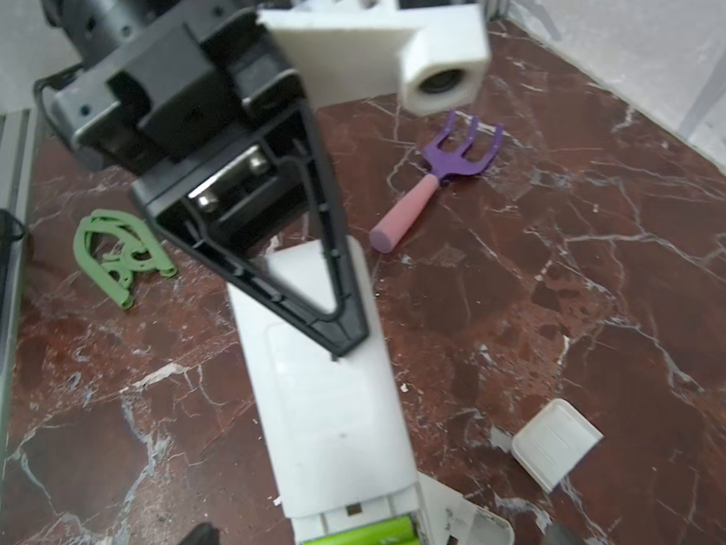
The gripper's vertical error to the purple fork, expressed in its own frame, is 1.0 inches up.
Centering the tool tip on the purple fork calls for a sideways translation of 3.3 inches to the right.
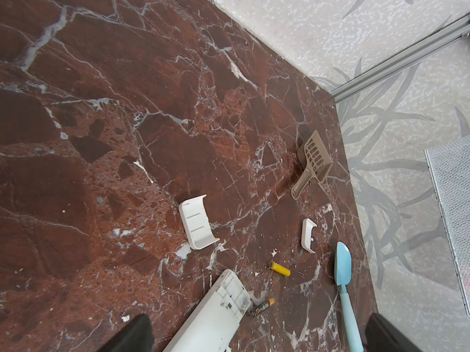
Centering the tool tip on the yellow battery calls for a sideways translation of 1.1 inches to the right.
